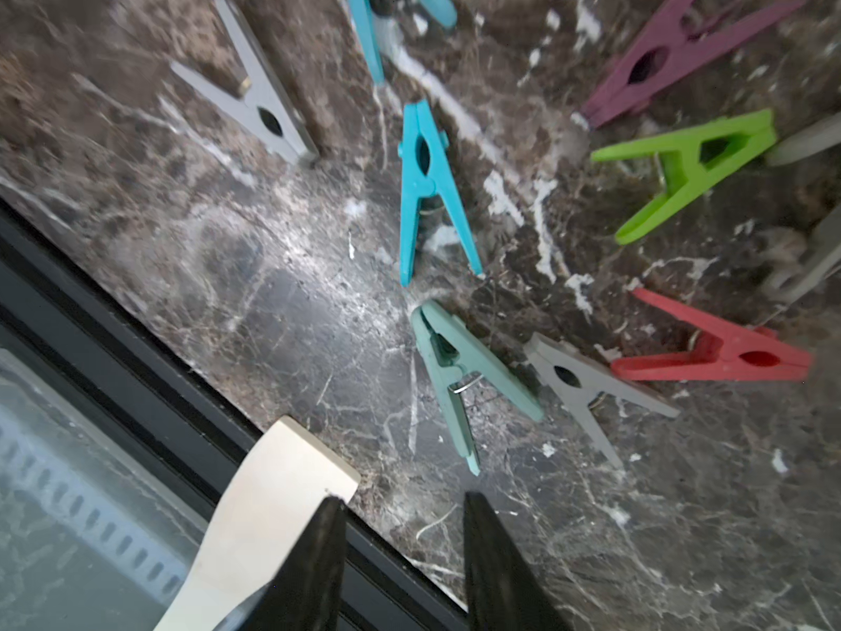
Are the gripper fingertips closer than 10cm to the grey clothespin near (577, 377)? Yes.
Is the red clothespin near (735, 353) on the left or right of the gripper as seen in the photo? Right.
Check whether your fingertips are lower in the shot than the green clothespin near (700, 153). Yes.
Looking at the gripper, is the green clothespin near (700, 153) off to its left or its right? Right.
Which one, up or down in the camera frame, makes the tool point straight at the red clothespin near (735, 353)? Up.
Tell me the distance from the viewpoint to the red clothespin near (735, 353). 11.4cm.
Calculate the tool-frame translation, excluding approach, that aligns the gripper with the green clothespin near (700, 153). Right by 9.4cm, then up by 8.0cm.
